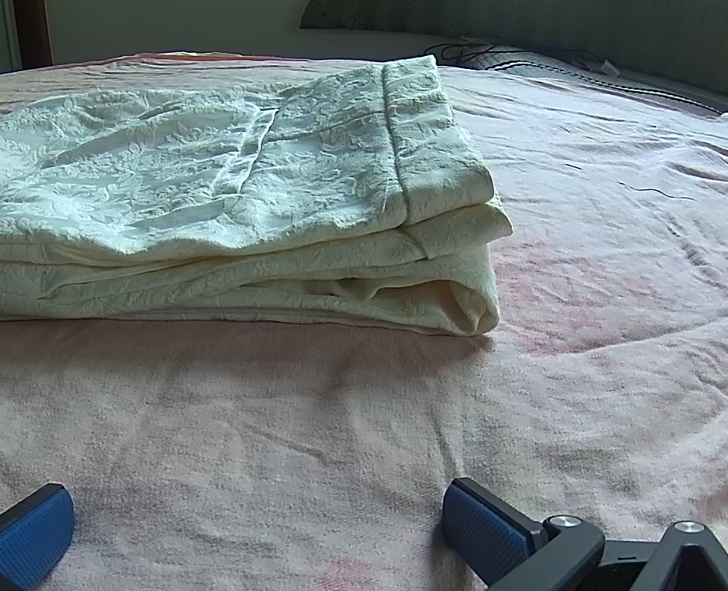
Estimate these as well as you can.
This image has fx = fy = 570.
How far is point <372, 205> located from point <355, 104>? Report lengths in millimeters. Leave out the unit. 110
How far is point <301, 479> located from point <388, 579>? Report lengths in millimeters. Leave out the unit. 40
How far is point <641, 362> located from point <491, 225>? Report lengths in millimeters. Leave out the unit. 84
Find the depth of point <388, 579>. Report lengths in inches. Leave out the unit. 5.1
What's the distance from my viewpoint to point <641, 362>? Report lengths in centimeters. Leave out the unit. 21.6
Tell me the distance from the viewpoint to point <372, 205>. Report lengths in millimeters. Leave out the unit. 218
